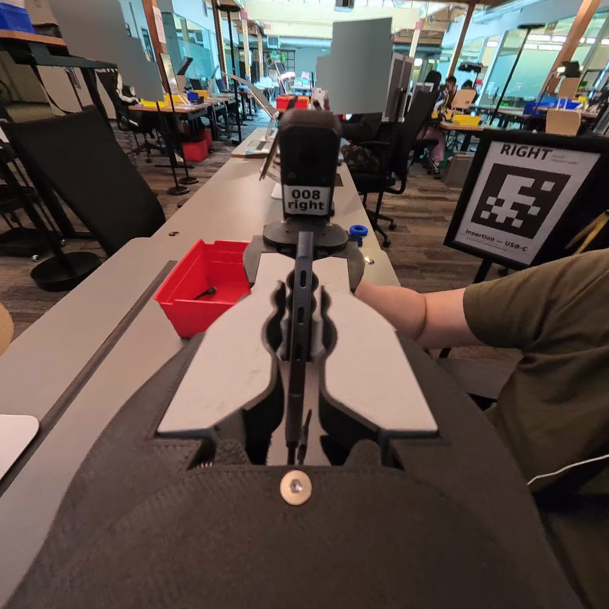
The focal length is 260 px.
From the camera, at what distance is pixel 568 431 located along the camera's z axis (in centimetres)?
29.3

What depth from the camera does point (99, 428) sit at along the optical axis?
365mm

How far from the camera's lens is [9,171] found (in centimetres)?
138.8

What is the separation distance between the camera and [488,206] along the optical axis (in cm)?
69.6

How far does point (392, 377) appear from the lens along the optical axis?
0.252ft

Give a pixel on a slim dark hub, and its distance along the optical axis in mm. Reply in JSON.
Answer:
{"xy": [298, 332], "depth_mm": 136}

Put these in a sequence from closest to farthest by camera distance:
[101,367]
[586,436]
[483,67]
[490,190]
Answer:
[586,436] < [101,367] < [490,190] < [483,67]

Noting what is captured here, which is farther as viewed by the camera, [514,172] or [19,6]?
[19,6]

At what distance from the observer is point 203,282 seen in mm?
597

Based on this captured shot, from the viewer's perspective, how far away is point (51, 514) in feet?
0.96

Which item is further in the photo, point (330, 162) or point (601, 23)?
point (601, 23)

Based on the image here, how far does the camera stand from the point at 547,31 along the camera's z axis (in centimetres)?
459.6

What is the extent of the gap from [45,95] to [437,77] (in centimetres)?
689.9

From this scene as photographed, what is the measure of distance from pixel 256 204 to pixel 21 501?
3.453 feet

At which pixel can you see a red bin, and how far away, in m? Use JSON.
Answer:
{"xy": [180, 305], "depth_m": 0.429}

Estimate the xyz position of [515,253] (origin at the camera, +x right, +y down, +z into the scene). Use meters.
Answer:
(0.564, -0.137, 0.704)

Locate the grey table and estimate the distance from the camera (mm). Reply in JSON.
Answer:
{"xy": [92, 329], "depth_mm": 501}

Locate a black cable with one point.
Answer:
(206, 292)

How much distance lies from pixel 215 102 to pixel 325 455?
549.6cm

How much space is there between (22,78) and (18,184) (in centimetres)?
577.3

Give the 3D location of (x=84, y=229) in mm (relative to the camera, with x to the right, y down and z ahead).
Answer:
(-1978, -685, 2376)
